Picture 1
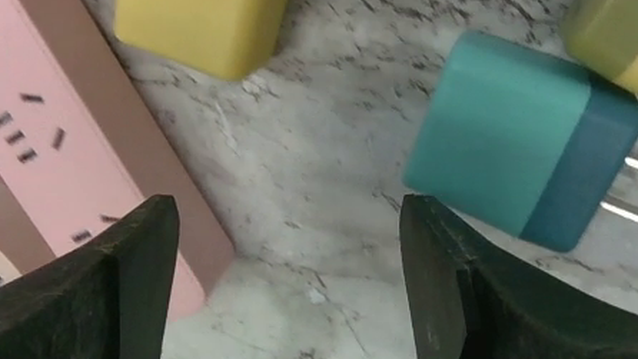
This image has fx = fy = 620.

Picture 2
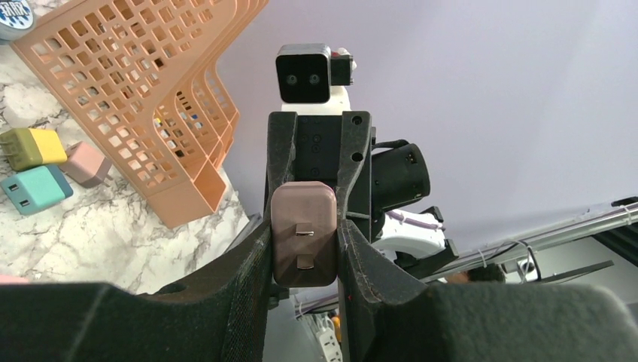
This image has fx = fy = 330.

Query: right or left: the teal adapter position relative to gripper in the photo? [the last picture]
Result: left
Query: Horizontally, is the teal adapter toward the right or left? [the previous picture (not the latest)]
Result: right
